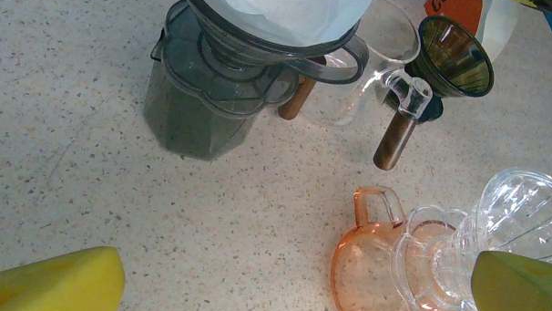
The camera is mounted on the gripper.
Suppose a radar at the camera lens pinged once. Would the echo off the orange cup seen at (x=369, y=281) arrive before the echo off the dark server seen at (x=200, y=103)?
no

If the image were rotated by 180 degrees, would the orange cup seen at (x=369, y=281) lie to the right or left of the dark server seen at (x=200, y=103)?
left

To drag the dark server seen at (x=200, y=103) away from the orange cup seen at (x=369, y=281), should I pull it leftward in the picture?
yes

